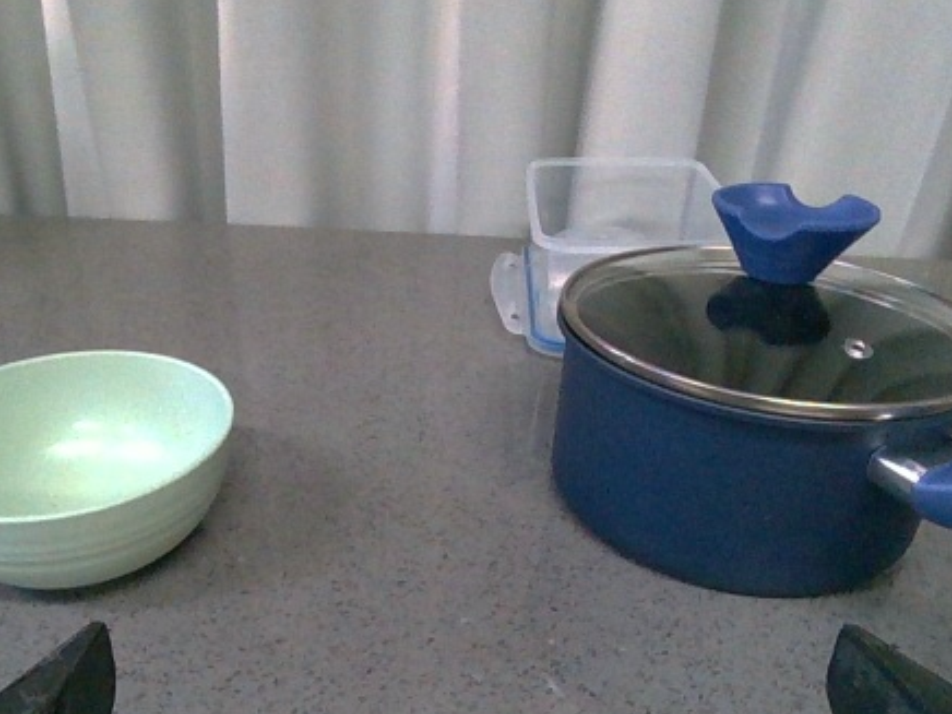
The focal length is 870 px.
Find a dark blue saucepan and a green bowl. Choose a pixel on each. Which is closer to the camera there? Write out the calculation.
Dark blue saucepan: at (758, 418), depth ~ 30.2 cm
Green bowl: at (55, 472), depth ~ 40.3 cm
Depths: 30.2 < 40.3
Closer: dark blue saucepan
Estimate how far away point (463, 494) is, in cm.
41.4
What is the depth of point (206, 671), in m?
0.313
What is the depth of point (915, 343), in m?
0.337
